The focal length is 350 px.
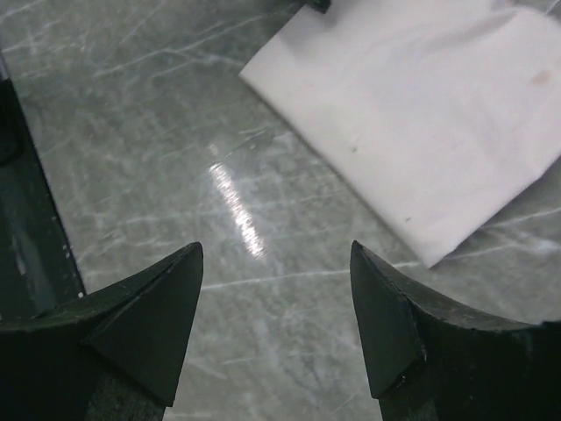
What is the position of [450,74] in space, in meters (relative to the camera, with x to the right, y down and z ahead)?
(0.153, -0.126, 0.320)

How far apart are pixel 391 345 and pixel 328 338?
25.0cm

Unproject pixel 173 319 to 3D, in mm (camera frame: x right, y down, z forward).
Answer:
(-37, 36, 112)

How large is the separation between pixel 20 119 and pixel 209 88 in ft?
0.927

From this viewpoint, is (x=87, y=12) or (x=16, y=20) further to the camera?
(x=16, y=20)

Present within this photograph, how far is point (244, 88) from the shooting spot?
14.99 inches

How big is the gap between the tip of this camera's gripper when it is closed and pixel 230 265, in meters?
0.219

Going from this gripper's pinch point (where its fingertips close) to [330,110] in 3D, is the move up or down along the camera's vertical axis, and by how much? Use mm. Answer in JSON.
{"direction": "up", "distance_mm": 119}

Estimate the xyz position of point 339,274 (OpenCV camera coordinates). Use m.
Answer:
(0.050, 0.063, 0.328)

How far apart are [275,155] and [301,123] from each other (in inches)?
1.67

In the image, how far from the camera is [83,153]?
42.7 centimetres

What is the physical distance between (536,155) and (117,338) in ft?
1.095

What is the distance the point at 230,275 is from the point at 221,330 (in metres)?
0.056

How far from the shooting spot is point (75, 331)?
0.063 metres

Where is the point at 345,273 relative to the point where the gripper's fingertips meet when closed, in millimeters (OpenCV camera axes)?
(61, 42, 178)

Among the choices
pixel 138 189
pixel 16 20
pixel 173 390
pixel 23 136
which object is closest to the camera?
pixel 173 390

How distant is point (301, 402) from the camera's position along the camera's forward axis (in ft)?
1.056

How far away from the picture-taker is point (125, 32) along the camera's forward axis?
436mm

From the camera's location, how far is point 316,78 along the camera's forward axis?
35.9cm

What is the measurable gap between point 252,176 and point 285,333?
0.529 feet

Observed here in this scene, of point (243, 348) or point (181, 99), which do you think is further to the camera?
point (181, 99)

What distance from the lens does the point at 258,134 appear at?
369 millimetres

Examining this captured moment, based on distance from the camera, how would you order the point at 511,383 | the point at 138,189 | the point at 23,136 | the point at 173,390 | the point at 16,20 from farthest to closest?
the point at 16,20, the point at 23,136, the point at 138,189, the point at 173,390, the point at 511,383

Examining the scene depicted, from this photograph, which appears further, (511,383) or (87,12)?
(87,12)

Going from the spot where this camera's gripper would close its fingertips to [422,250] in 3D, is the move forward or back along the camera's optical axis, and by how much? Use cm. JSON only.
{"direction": "forward", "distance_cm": 15.4}

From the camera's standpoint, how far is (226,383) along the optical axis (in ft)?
1.123

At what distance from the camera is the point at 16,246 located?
0.429 meters
